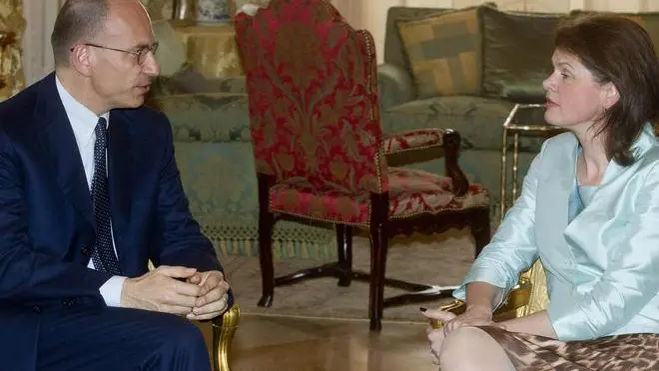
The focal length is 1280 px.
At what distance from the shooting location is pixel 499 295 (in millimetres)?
2811

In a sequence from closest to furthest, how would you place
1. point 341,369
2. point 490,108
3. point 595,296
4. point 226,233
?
point 595,296, point 341,369, point 226,233, point 490,108

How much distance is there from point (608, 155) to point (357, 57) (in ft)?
6.09

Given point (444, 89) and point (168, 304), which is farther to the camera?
point (444, 89)

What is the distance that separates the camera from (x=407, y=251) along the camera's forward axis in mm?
6055

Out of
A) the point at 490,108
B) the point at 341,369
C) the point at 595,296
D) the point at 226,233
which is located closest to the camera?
the point at 595,296

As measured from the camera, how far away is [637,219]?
260 centimetres

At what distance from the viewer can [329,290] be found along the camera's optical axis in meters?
5.33

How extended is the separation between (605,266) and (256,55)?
2.38 m

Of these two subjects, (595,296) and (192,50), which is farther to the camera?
(192,50)

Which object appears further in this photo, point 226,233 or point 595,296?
point 226,233

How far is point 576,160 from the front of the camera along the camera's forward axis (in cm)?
282

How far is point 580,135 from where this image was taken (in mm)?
2756

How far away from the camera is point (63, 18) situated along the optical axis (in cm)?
285

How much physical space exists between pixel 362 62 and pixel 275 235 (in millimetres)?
1501

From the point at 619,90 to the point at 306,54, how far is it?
2108 mm

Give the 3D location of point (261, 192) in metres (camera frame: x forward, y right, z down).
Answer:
(4.99, -0.27, 0.03)

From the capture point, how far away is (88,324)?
2.63m

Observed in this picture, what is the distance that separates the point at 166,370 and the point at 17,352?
12.0 inches

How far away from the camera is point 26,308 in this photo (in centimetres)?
266

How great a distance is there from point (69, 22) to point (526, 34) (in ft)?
16.7

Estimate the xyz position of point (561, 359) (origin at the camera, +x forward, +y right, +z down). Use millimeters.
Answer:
(2506, 454, 339)

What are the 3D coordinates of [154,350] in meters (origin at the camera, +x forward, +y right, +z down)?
(2.60, -0.36, 0.33)
